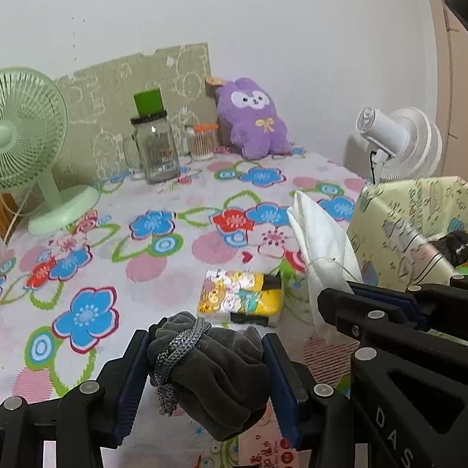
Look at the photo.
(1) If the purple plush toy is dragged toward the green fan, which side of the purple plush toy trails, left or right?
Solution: right
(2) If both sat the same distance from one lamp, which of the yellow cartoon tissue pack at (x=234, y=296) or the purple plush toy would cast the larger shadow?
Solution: the purple plush toy
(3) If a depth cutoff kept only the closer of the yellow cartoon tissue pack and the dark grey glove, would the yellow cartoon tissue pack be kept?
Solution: no
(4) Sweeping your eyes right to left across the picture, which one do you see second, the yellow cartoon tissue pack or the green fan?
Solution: the green fan
